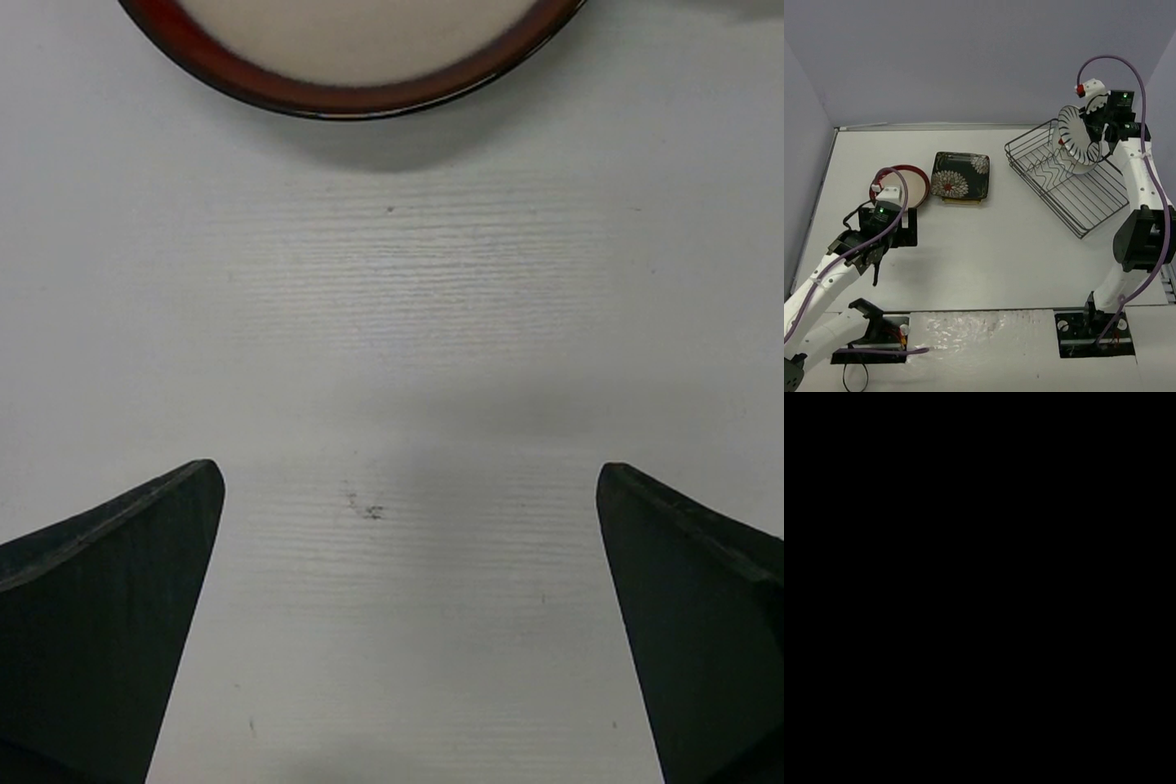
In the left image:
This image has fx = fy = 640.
(1) Please say if the red-rimmed plate seen at (350, 40) is on the left or right of the tool.
Solution: Left
(2) Question for the scene: gripper goes 12 cm ahead in its facing direction — is the red-rimmed plate seen at (350, 40) still beyond it? (yes/no)
Solution: Yes
